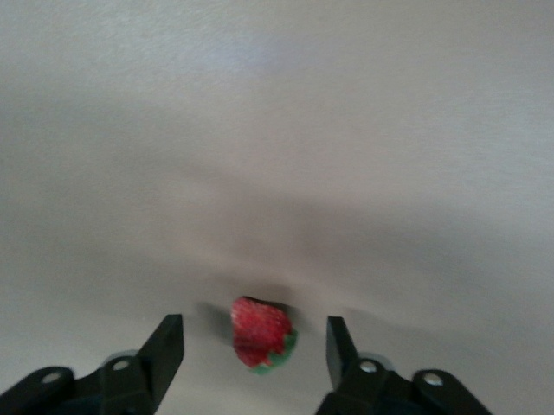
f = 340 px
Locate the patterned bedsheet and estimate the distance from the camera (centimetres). not found
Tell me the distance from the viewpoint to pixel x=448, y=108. about 15.0 cm
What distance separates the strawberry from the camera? about 15.7 cm
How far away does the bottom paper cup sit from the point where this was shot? bottom paper cup not found
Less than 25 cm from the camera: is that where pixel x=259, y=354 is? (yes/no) yes
